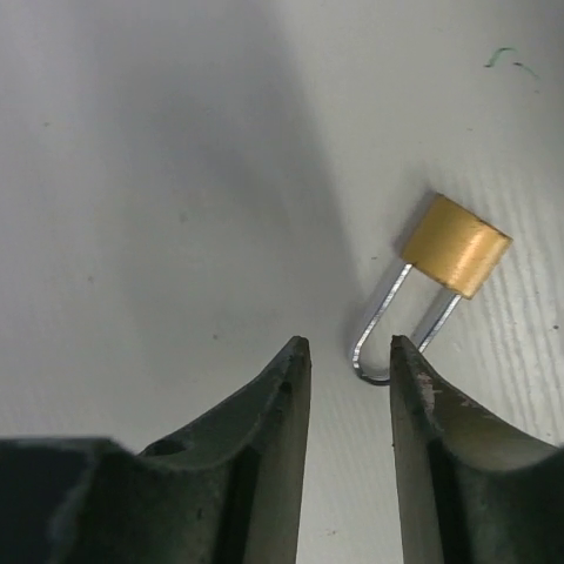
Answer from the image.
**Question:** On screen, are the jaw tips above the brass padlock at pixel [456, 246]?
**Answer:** No.

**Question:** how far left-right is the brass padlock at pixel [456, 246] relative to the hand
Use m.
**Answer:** That's 0.036 metres to the right.

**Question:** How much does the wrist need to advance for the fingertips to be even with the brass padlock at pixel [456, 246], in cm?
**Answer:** It's 3.8 centimetres.

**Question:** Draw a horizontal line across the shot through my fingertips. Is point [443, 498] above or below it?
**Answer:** Point [443, 498] appears below the fingertips in the shot.

